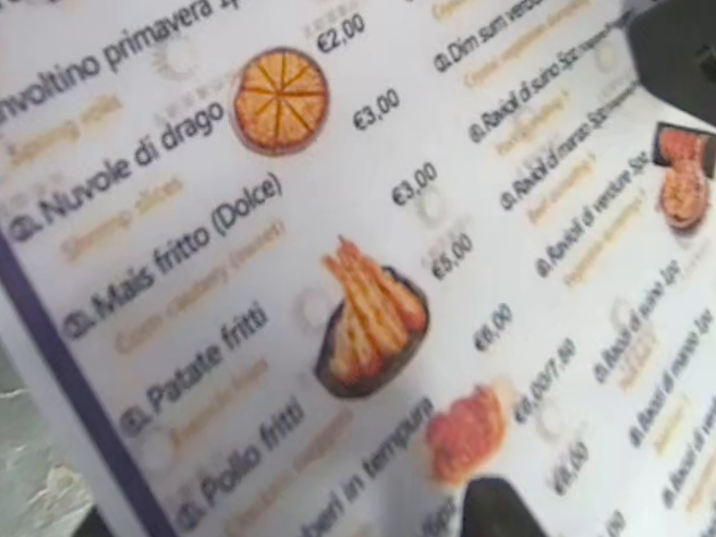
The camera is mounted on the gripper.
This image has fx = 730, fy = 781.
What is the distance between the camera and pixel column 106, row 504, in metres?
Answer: Around 0.083 metres.
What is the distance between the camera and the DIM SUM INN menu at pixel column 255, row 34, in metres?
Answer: Around 0.100 metres.
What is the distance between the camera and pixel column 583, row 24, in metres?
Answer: Around 0.142 metres.
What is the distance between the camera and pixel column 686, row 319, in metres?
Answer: Around 0.159 metres.
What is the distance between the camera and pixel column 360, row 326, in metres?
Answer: Around 0.107 metres.
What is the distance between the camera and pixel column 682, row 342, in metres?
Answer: Around 0.157 metres.
